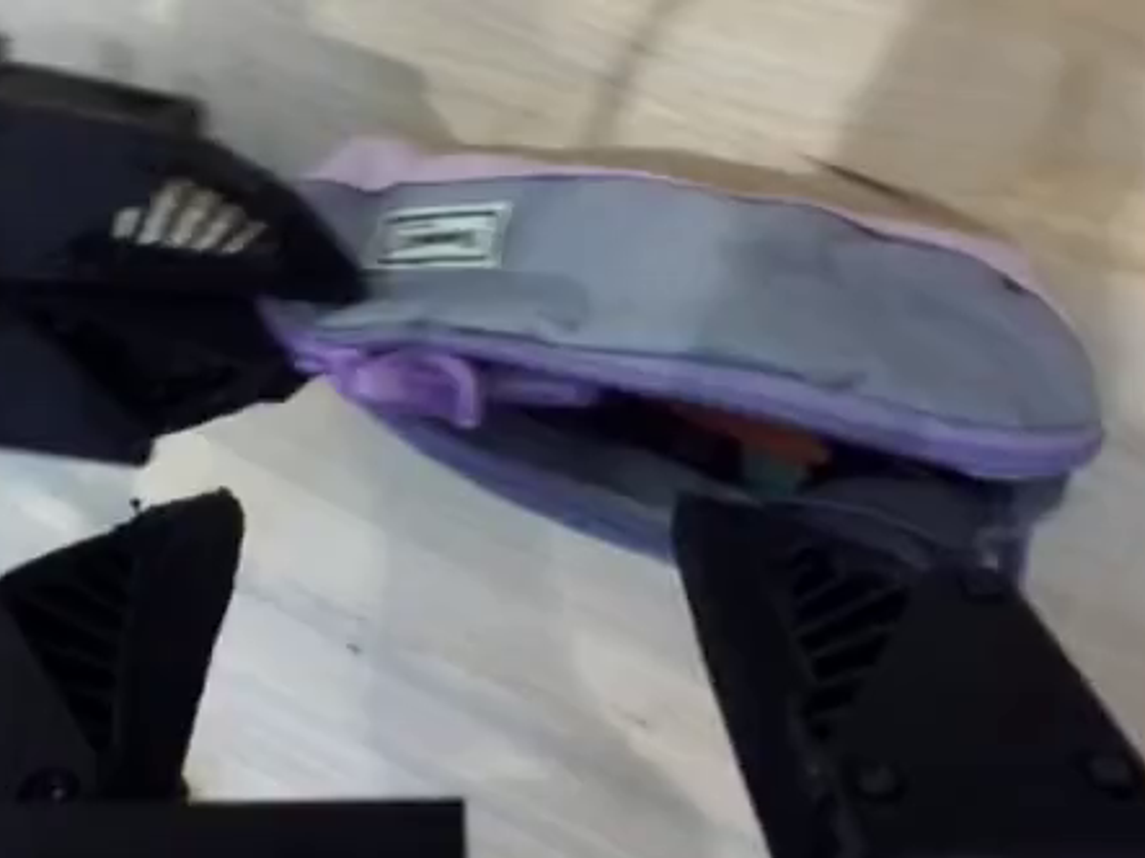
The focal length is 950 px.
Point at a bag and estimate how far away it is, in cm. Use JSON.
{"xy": [660, 326], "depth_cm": 20.9}
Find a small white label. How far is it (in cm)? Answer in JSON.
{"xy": [430, 236], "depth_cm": 26.3}
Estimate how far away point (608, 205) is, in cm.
24.8
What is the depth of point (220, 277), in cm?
23.5
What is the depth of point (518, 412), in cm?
23.8
